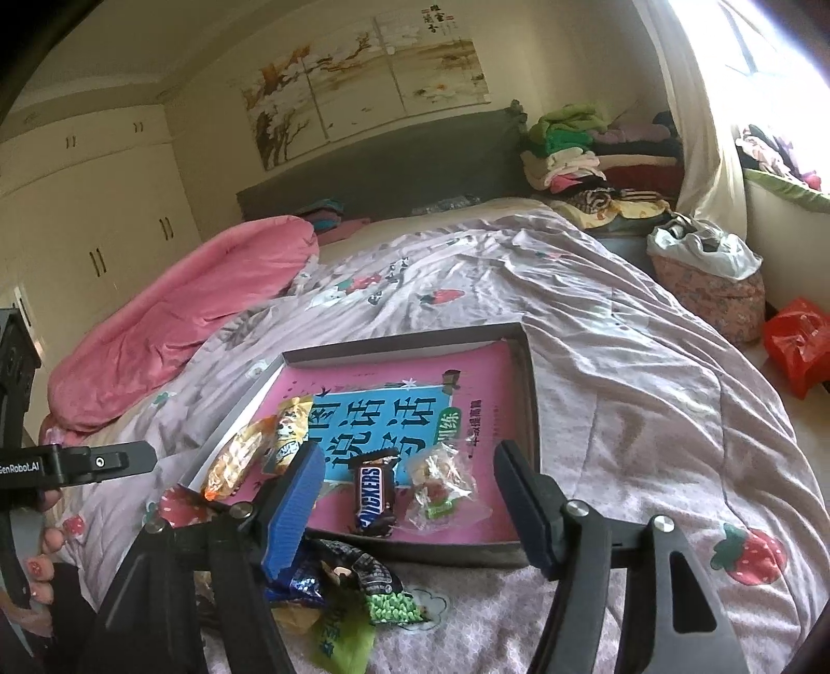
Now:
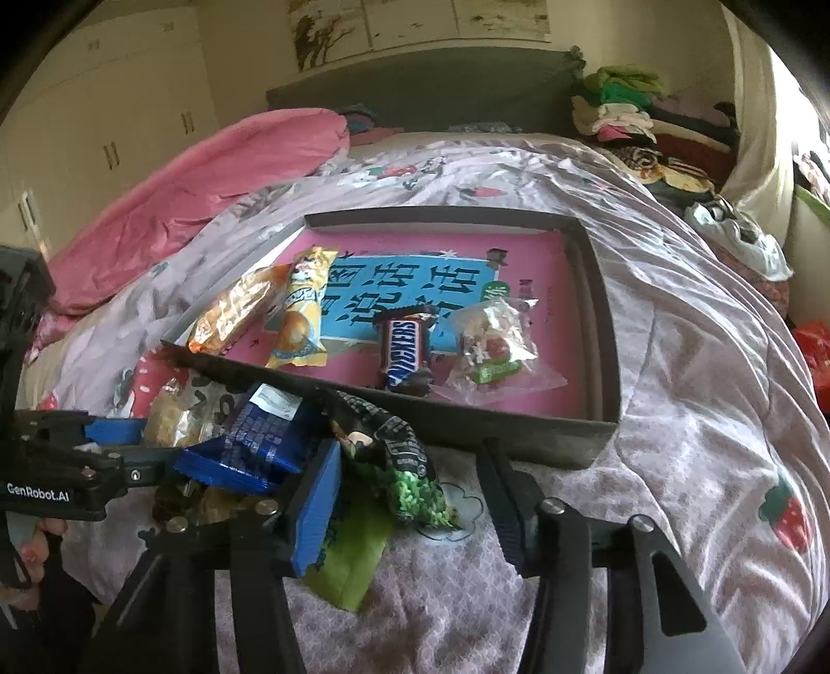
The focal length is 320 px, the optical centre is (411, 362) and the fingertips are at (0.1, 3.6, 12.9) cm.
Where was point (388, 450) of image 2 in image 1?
[360, 581]
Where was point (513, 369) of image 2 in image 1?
[449, 508]
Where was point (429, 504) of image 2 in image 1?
[400, 608]
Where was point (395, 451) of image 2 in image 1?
[365, 582]
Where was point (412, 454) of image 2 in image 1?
[377, 582]
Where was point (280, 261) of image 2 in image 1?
[268, 407]
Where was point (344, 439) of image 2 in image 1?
[331, 573]
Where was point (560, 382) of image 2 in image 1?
[486, 513]
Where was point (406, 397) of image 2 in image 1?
[371, 539]
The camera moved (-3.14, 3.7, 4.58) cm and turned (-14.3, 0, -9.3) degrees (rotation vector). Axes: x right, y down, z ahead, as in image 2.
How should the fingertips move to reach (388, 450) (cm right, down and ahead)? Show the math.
In image 1: (360, 581)
Lens distortion: too large to triangulate
Depth: about 11.1 cm
Right of the camera = (x - centre x) * depth / focal length = (388 - 411) * 11.1 / 320 = -0.8 cm
Down from the camera = (y - centre y) * depth / focal length = (450 - 362) * 11.1 / 320 = 3.1 cm
From the fingertips = (right, down, depth) - fingertips = (-0.8, 3.1, 11.1) - (0.1, 3.6, 12.9) = (-0.9, -0.5, -1.8) cm
Would closing now pinch that exact spot? yes
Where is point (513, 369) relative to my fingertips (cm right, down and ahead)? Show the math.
In image 1: (449, 508)
Lens distortion: small
Without the rotation = (449, 508) rotated by (14.3, 0, 9.3) degrees = (430, 424)
Disparity in x = 430 - 513 = -83 px
Pixels from centre = 430 - 411 = 19 px
Depth = (focal length * move right - pixels from centre * move ahead) / disparity = (320 * (-3.14) - 19 * 4.58) / (-83) = (-1004.8 - 87.02) / (-83) = -1091.82 / (-83) = 13.2 cm
Right of the camera = (x - centre x) * depth / focal length = (513 - 411) * 13.2 / 320 = 4.2 cm
Down from the camera = (y - centre y) * depth / focal length = (369 - 362) * 13.2 / 320 = 0.3 cm
From the fingertips = (right, down, depth) - fingertips = (4.2, 0.3, 13.2) - (0.1, 3.6, 12.9) = (4.1, -3.3, 0.3) cm
Would closing now pinch that exact spot? no
